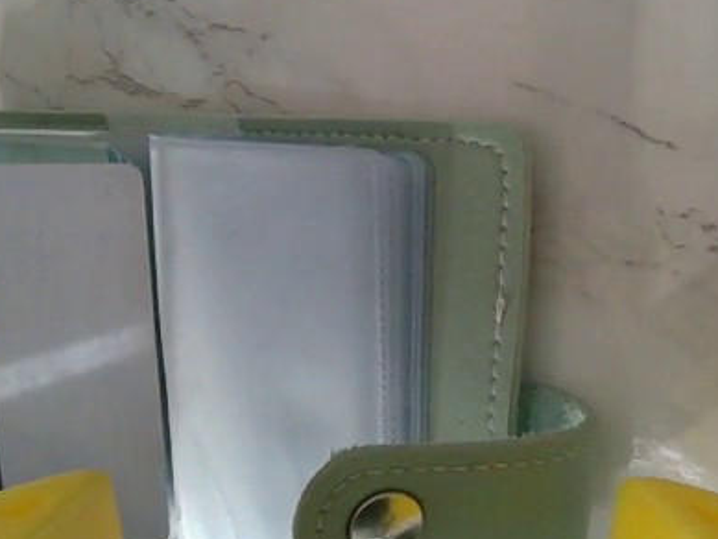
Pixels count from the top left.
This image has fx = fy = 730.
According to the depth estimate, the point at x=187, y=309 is 144mm from the camera.
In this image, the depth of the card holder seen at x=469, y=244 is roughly 117mm.
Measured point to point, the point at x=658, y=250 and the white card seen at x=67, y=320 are 112mm apart.
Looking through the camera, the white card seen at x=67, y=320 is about 148mm away.
